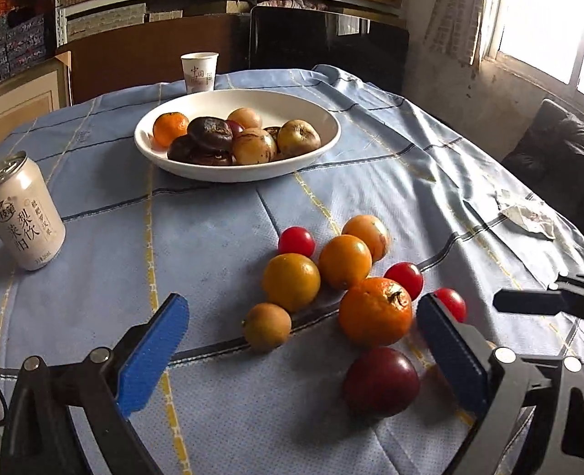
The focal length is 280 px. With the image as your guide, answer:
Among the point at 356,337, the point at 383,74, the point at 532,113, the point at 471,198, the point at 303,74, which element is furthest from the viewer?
the point at 383,74

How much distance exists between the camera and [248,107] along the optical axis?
1.342ft

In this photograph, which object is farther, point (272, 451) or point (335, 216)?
point (335, 216)

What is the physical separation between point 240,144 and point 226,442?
245 millimetres

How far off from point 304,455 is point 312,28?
57.86 inches

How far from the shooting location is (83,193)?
0.245 metres

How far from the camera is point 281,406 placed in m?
0.136

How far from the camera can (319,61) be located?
3.946 ft

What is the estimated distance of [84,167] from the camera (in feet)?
0.918

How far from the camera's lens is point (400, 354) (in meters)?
0.131

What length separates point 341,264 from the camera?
179 millimetres

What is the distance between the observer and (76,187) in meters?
0.250

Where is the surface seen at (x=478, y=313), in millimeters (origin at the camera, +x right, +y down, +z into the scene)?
(142, 61, 175)

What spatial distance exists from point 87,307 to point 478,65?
5.481 ft

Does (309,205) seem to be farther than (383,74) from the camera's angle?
No

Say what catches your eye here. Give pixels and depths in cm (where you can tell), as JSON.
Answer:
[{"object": "white drink can", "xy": [23, 215]}, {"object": "paper cup", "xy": [199, 72], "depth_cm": 42.4}, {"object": "black cushioned chair", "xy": [566, 154]}, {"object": "white bowl", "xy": [232, 174], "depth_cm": 23.8}, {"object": "small brown fruit", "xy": [265, 326], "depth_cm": 15.1}, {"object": "dark plum", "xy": [381, 380], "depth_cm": 12.0}]

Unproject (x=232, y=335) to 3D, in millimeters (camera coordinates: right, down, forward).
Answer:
(-38, 62, 167)

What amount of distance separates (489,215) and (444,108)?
1.428 metres
